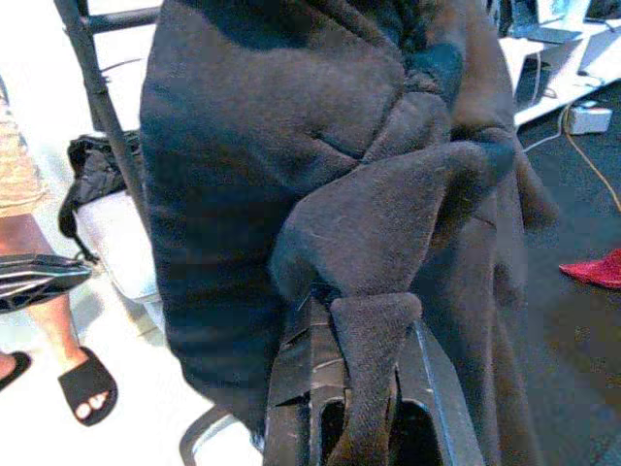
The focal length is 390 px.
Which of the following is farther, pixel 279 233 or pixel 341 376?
pixel 279 233

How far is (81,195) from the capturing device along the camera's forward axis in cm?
98.2

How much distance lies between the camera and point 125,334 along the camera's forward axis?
3.546 ft

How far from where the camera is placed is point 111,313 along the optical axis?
3.734 ft

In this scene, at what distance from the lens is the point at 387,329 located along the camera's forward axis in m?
0.07

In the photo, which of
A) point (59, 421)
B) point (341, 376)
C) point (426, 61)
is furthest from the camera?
point (59, 421)

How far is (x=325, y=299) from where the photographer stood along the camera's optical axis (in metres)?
0.08

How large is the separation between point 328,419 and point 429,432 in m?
0.02

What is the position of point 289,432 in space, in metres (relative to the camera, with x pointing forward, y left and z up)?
(0.062, 0.003, -0.032)

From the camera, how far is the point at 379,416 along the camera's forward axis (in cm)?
6.4

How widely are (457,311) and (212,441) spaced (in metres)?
0.90

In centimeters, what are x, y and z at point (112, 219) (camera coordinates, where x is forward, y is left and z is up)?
(93.6, 47.3, 2.0)

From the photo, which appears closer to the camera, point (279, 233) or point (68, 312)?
point (279, 233)

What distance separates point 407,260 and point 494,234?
0.06 meters

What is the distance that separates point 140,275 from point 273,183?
2.606 feet

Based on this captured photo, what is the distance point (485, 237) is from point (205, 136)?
84 mm

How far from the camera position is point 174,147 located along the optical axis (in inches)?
3.85

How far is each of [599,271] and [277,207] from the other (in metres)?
1.23

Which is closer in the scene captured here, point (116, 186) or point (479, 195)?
point (479, 195)

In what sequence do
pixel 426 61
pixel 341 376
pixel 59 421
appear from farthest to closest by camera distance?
pixel 59 421 → pixel 426 61 → pixel 341 376

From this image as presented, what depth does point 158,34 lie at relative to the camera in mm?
91

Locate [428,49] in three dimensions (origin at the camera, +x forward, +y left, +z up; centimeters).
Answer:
(10.2, -3.1, 4.7)

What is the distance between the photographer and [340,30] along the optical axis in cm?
9.1
